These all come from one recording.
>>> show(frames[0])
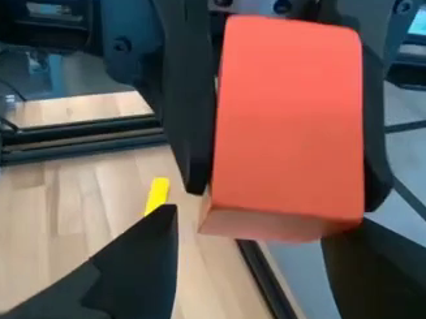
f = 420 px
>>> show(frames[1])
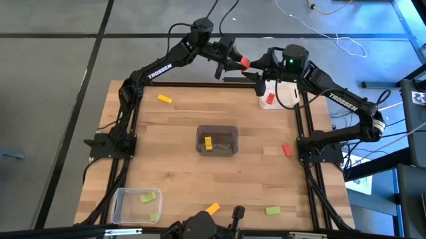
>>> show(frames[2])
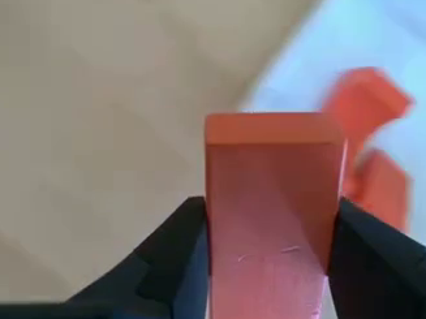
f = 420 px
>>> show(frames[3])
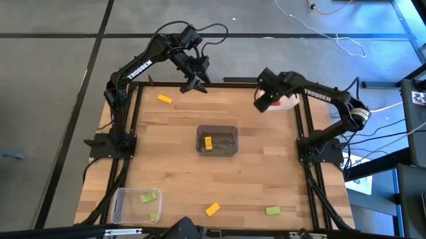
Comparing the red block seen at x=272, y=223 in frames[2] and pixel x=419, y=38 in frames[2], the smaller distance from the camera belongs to the red block seen at x=272, y=223 in frames[2].
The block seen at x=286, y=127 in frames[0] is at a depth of 9 centimetres.
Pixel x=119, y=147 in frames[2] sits 22 centimetres from the camera.
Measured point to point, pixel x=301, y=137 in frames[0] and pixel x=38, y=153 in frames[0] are 66 centimetres apart.
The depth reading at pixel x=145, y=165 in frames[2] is 22 centimetres.
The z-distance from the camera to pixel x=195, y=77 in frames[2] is 22 centimetres.
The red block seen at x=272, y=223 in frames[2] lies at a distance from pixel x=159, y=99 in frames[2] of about 15 centimetres.
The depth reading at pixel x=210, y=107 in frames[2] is 23 centimetres.
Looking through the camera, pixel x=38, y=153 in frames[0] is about 68 centimetres away.
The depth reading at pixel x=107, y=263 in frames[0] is 7 centimetres.
